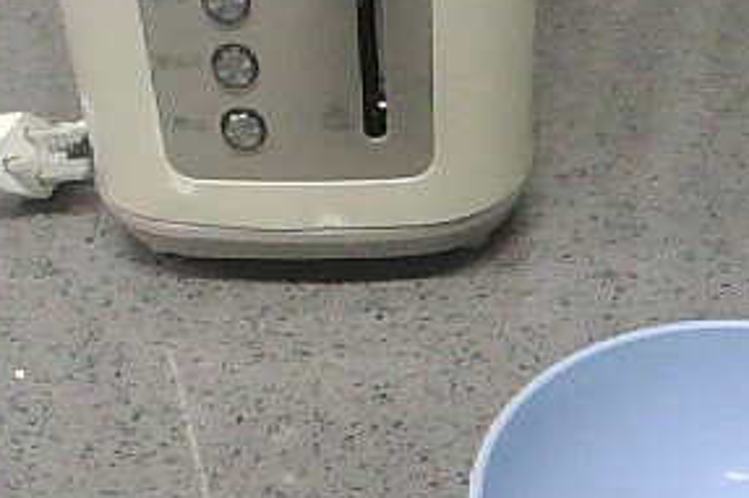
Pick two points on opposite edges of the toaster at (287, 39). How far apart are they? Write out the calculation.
True size ≈ 13.8 cm
Edge pixels: (69, 39), (533, 39)
Apparent size = 533 − 69 = 464 px
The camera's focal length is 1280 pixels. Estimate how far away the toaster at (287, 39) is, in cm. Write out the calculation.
Depth = focal length × true size ÷ apparent size = 1280 × 13.8 ÷ 464 = 38.1 cm
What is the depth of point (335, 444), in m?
0.375
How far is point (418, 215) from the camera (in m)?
0.409
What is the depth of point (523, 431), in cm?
30.4
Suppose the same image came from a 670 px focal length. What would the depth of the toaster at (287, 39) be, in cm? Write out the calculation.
Depth = focal length × true size ÷ apparent size = 670 × 13.8 ÷ 464 = 19.9 cm
